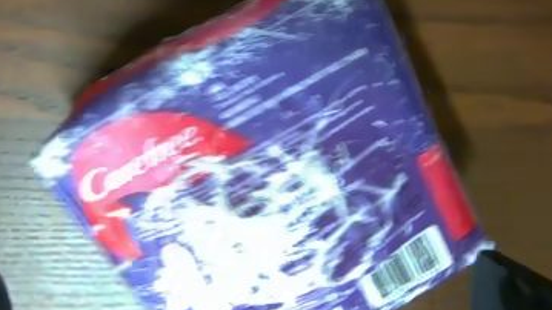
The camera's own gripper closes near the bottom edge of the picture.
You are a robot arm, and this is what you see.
Prompt: Please report the distance between the fingertips and the purple packet. Use inches. Reply in plain English.
Response: Around 2.5 inches to the purple packet.

Prompt: The striped barcode at (423,257) — how far ahead of the fingertips along the approach axis in inches? Reply in plain English.
Response: Looks like 2.5 inches.

Prompt: Which way to the striped barcode at (423,257) from the tool tip, left or right? Reply in plain English.
Response: My answer: right.

